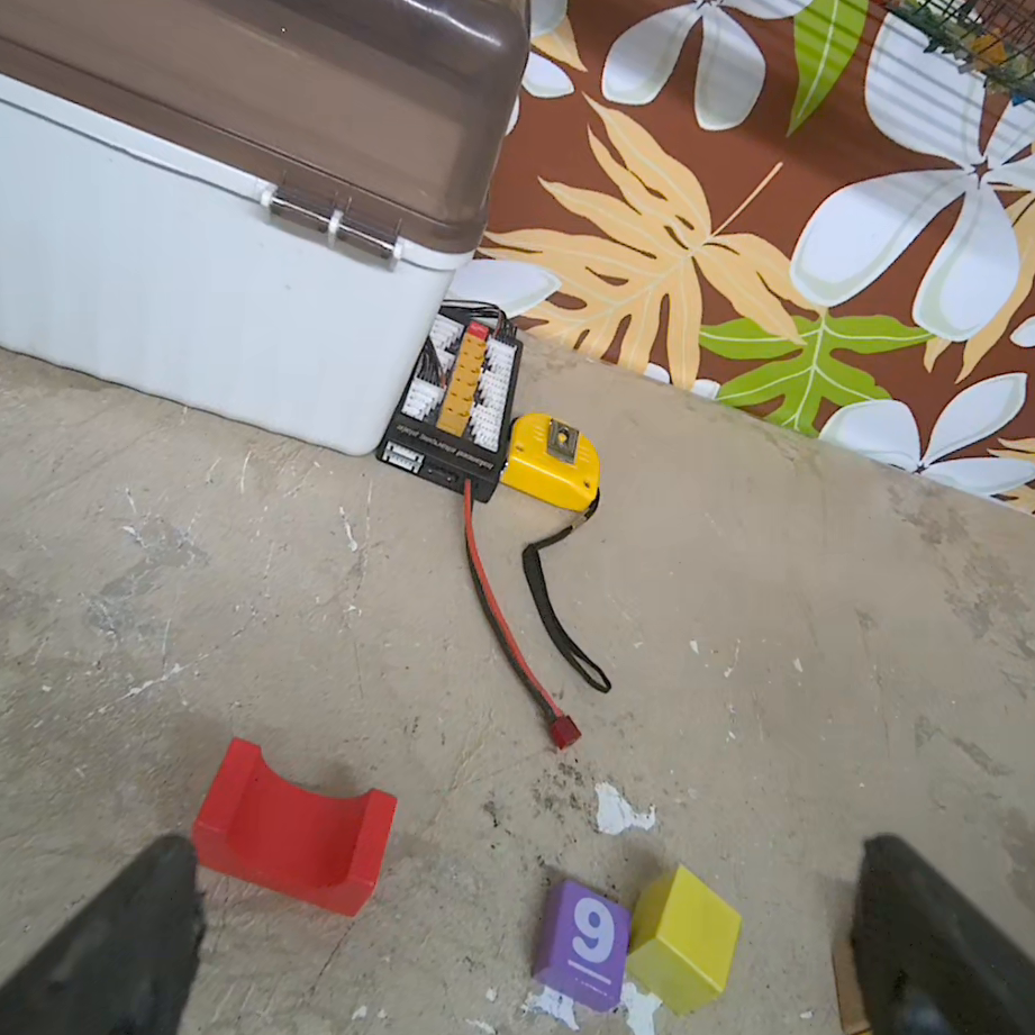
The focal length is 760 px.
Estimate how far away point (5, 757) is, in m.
0.252
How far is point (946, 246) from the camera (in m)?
0.569
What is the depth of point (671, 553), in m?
0.462
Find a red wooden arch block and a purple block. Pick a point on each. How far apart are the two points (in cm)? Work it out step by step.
Red wooden arch block: pixel (289, 840), depth ≈ 25.8 cm
Purple block: pixel (588, 924), depth ≈ 27.7 cm
Gap in the image plane ≈ 11.0 cm
Depth gap = 27.7 - 25.8 = 1.9 cm
Distance = sqrt(gap in the image plane^2 + depth gap^2) = sqrt(11.0^2 + 1.9^2) = 11.2 cm
